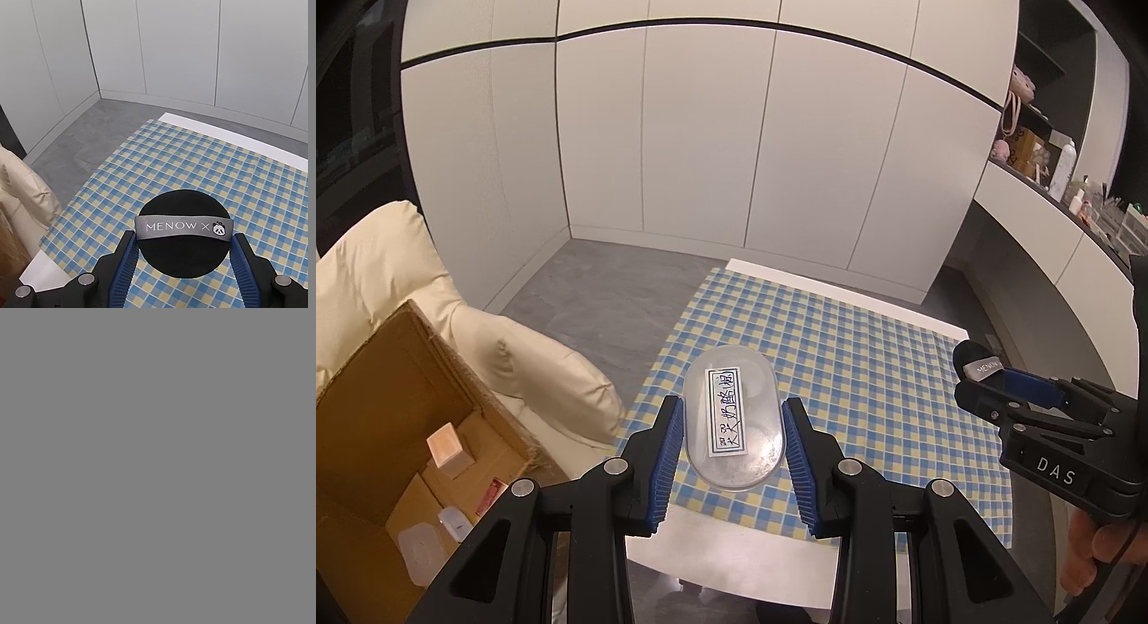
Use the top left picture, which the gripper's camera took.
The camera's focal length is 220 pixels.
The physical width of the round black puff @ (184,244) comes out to 50 mm.
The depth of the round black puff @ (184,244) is 110 mm.
